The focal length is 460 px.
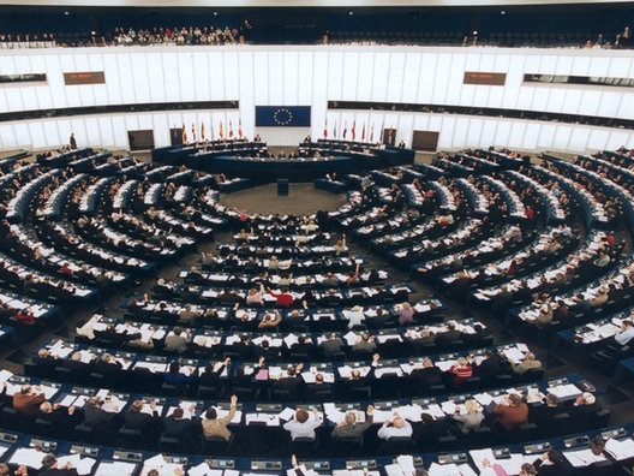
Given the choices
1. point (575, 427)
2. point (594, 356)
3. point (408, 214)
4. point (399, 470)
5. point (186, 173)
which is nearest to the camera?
point (399, 470)

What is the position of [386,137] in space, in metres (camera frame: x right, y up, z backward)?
(5.70, 8.41, -39.10)

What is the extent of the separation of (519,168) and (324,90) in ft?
54.2

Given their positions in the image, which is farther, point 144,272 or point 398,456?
point 144,272

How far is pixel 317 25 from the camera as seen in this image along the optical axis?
3848 cm

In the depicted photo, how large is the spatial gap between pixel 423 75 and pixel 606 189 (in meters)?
17.2

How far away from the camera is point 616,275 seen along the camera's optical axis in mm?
15647

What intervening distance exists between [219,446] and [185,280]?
23.3ft

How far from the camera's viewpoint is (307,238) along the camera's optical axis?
1914cm

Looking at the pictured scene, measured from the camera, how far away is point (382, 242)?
19.7 metres

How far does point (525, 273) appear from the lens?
1687 centimetres

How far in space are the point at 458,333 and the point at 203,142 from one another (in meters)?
27.0

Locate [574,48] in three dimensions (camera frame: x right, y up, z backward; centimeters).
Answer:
(1753, 1296, -3307)

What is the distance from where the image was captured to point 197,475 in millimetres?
7824

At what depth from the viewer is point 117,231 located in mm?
19765

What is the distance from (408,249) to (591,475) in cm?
1099

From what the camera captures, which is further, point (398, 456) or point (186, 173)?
point (186, 173)

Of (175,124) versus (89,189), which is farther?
(175,124)

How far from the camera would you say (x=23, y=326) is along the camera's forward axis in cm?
1276

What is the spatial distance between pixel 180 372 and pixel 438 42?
35.3m

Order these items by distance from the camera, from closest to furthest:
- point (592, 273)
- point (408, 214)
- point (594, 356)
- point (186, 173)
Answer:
1. point (594, 356)
2. point (592, 273)
3. point (408, 214)
4. point (186, 173)

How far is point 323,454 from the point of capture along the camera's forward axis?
9616 millimetres

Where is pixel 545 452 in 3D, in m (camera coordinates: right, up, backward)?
(4.12, -3.89, -8.70)
